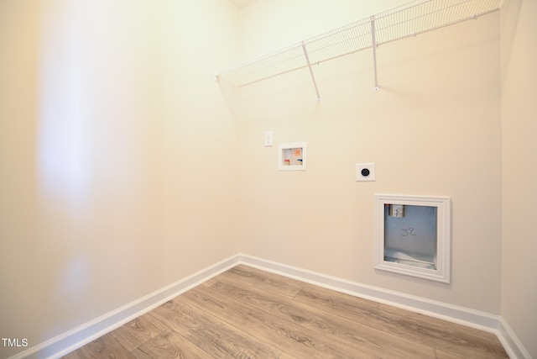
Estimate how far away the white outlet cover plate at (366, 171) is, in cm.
143.9
